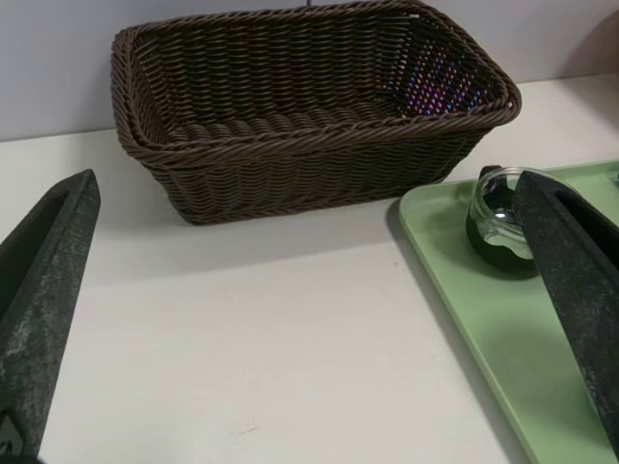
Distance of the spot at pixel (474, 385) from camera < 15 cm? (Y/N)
N
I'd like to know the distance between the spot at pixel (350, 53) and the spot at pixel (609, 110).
Roughly 28 cm
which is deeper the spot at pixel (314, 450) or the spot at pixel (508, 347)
The spot at pixel (508, 347)
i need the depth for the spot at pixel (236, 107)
Roughly 53 cm
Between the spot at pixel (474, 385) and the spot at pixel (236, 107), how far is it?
Roughly 33 cm
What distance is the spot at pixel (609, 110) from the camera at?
Roughly 60 cm
